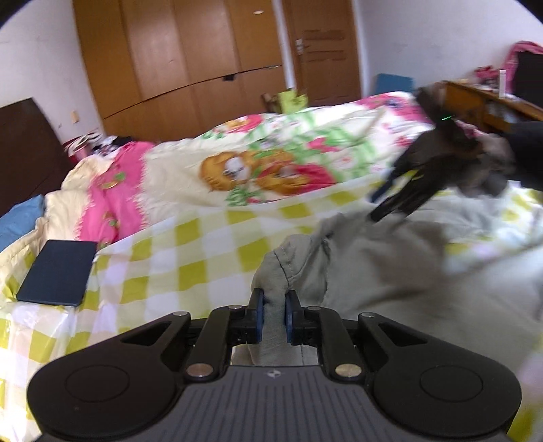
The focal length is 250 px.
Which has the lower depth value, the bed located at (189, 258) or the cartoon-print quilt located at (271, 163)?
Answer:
bed
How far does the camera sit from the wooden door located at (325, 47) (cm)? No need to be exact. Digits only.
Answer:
226
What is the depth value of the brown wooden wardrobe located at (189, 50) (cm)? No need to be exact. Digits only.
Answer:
156
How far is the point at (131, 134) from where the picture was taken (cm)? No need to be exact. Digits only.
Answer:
183
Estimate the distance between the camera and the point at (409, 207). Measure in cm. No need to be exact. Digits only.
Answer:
29
